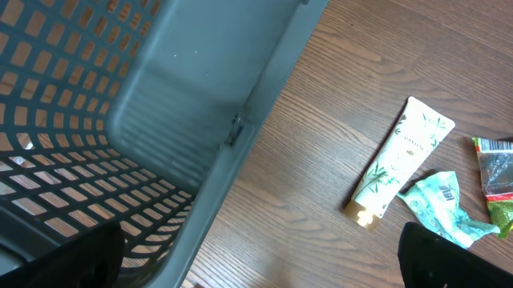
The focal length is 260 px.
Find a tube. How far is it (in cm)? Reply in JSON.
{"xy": [422, 127], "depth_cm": 39.0}
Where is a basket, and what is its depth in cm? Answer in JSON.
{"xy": [143, 80], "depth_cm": 46.3}
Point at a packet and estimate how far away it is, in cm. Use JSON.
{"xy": [431, 198], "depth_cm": 37.5}
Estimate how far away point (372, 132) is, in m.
0.417
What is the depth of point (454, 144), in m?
0.401
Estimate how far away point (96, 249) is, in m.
0.075
